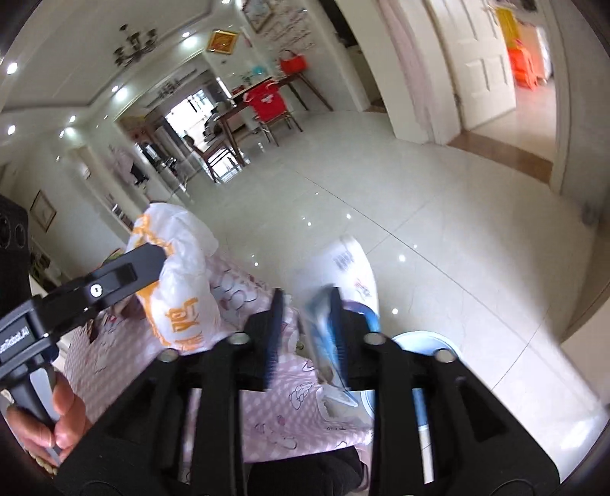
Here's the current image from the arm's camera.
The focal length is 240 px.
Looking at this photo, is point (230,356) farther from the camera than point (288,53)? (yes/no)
No
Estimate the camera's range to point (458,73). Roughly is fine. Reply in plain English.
The estimated depth of point (458,73) from the camera is 1.1 meters.
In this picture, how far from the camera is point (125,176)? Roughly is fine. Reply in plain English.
Relative to the camera, point (125,176) sits at a depth of 3.2 meters.
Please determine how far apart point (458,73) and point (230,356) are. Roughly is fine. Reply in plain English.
The segment joining point (458,73) and point (230,356) has a length of 1.8 meters.
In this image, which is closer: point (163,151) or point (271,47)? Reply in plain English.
Weighing point (163,151) against point (271,47) for camera distance, the nearer is point (271,47).
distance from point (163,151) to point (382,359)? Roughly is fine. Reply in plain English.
Point (163,151) and point (382,359) sit about 5.7 meters from each other.
